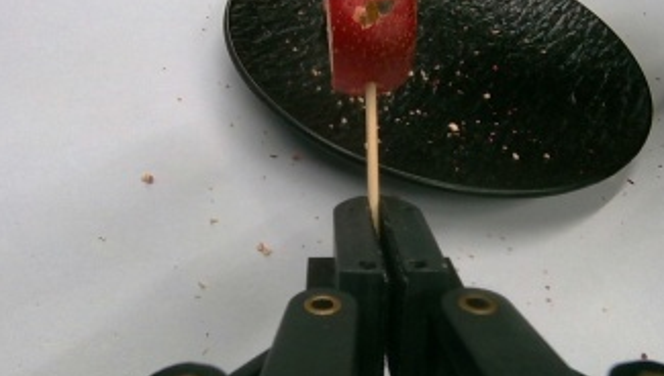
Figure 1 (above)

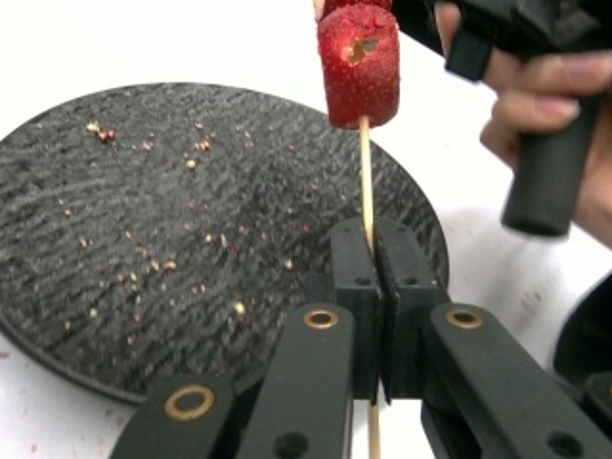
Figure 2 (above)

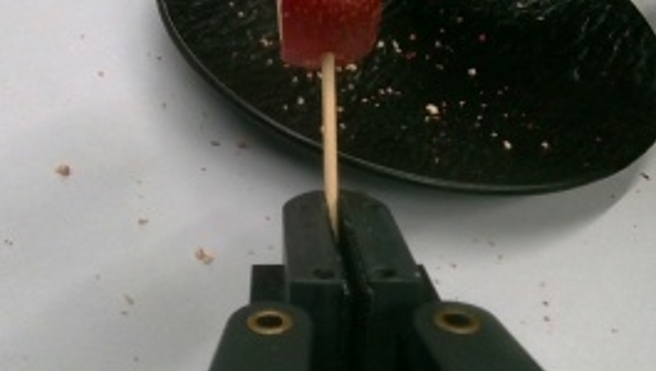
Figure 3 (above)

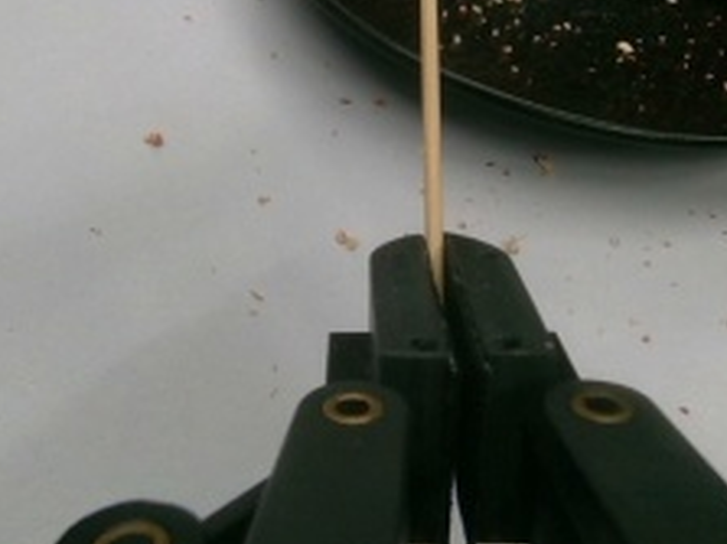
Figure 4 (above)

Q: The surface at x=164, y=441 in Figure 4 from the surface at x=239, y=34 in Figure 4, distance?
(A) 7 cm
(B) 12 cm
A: B
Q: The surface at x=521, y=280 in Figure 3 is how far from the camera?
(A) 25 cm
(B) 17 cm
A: B
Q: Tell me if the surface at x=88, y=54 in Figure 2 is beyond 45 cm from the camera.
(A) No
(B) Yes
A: A
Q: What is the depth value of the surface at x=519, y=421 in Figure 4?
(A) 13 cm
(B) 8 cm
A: B
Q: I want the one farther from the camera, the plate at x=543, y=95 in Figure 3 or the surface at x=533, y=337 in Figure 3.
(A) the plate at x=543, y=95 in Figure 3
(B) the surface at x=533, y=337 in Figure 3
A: A
